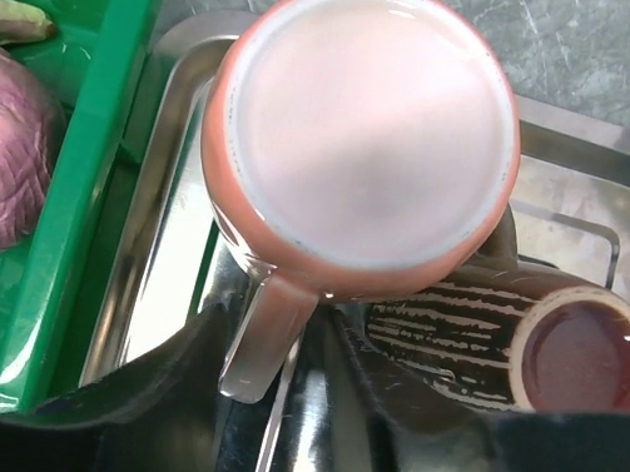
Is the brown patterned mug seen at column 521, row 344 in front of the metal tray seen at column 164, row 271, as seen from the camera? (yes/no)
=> Yes.
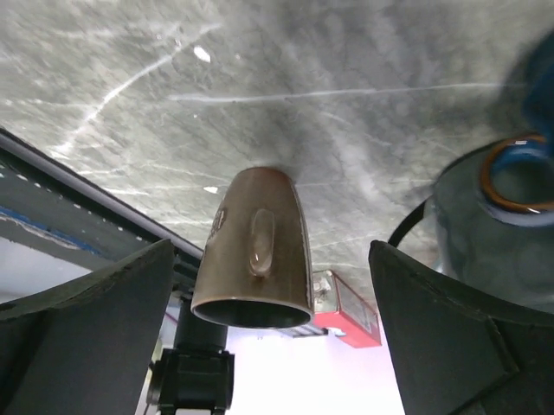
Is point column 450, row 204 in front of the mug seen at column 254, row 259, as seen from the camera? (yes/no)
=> No.
